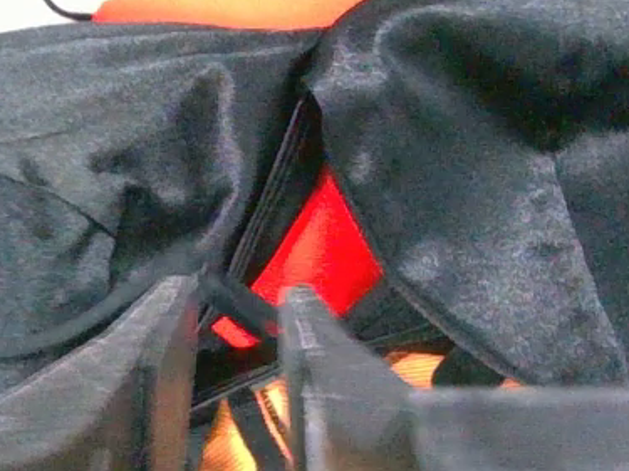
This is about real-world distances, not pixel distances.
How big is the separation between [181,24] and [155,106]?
0.025 metres

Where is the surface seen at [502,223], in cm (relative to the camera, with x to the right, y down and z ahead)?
(5.0, -0.3, 19.9)

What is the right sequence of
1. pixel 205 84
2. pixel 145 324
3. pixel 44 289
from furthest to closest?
pixel 44 289 > pixel 205 84 > pixel 145 324

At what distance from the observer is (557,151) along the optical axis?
20.9 cm

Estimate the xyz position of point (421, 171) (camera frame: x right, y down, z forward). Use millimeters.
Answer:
(28, -17, 193)

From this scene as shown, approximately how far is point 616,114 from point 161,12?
0.444 ft

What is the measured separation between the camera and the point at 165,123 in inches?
7.49

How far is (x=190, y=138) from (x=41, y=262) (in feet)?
0.204

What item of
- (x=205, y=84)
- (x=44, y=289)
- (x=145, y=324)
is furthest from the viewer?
(x=44, y=289)

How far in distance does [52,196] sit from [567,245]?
0.144 meters

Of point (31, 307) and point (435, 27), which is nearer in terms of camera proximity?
point (435, 27)

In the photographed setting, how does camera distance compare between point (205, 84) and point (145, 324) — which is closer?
point (145, 324)

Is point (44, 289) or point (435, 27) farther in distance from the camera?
point (44, 289)

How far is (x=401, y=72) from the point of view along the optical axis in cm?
19.0

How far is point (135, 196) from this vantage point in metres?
0.199

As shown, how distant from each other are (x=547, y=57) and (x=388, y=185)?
5.8 centimetres

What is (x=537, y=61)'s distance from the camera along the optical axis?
0.660 feet

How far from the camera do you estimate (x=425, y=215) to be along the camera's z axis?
0.631 ft

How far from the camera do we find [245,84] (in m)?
0.189

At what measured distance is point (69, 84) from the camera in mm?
194

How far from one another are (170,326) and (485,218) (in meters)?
0.110

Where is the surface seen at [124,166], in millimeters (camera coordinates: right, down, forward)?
(-52, -19, 196)

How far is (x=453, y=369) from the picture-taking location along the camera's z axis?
216mm
